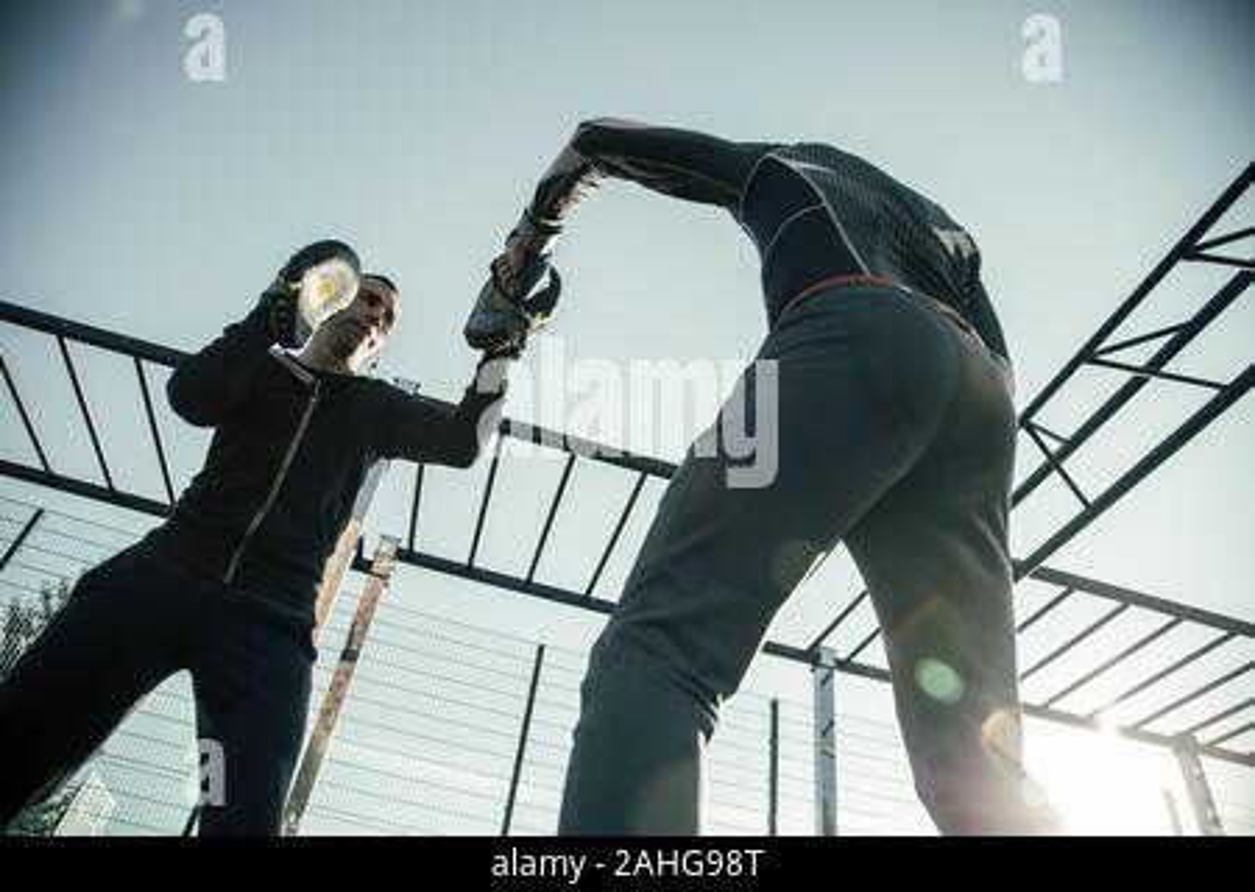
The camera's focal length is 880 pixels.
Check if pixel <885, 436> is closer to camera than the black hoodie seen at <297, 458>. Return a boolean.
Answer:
true
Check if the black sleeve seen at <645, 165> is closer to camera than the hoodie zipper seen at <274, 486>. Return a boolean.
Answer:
true
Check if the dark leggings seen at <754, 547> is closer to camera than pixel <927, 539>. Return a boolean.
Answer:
true
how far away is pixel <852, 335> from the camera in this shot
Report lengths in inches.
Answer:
Its depth is about 39.8 inches.
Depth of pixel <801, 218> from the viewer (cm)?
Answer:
The camera is 118.1 centimeters from pixel <801, 218>.
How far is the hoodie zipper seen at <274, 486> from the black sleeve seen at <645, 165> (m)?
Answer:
~0.983 meters
